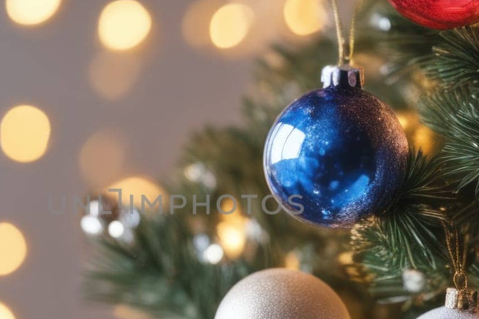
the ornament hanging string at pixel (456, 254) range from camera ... 51.4 cm
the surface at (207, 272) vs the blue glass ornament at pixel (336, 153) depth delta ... 15.9 cm
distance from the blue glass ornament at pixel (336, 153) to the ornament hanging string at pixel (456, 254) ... 7.3 cm
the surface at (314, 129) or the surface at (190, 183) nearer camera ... The surface at (314, 129)
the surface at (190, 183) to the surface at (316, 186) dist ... 23.2 cm
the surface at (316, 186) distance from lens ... 49.5 cm
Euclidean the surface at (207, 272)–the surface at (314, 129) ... 17.2 cm
